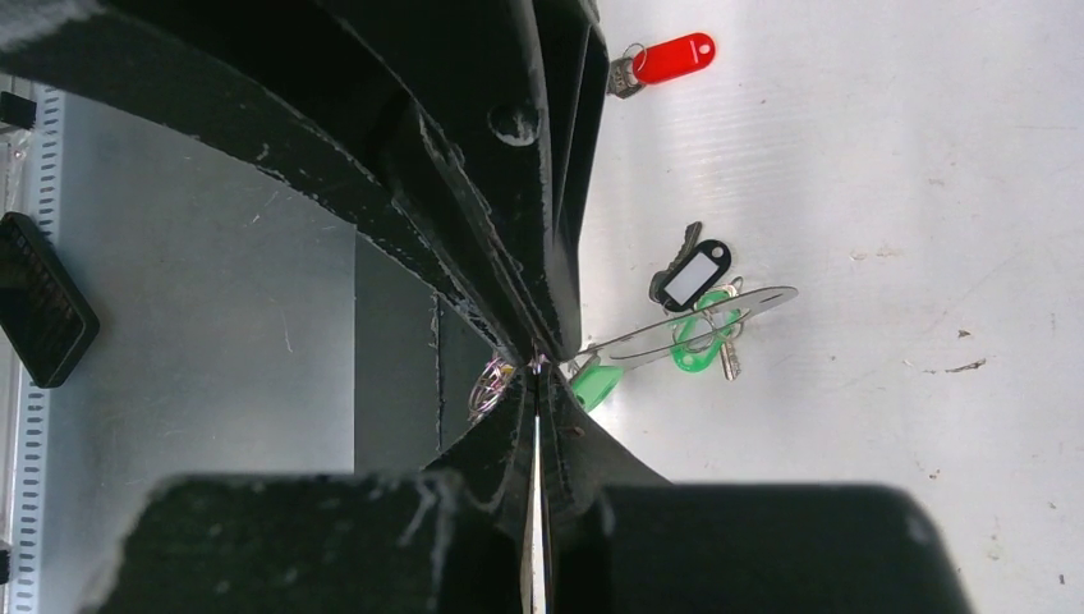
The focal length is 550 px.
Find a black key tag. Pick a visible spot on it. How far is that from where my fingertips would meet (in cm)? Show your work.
Where the fingertips would meet: at (538, 378), depth: about 14.9 cm
Black key tag: at (698, 271), depth: about 30.6 cm
Ahead = object depth - fingertip depth = 30.6 - 14.9 = 15.7 cm
Right of the fingertips: about 8.8 cm
Down from the fingertips: about -4.0 cm
Distance = sqrt(ahead^2 + right^2 + down^2) = sqrt(15.7^2 + 8.8^2 + (-4.0)^2) = 18.4 cm
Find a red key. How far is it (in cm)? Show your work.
Position in the image: (675, 58)
Opposite edges: (633, 72), (714, 45)
Span in pixels = sqrt((714 - 633)^2 + (72 - 45)^2) = 85 px
Real span: about 4.9 cm
Distance from the camera = focal length * real span / span in pixels = 550 * 4.9 / 85 = 31.7 cm
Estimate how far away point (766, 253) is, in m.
0.30
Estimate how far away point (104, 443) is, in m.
0.46
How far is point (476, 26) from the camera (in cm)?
6.6
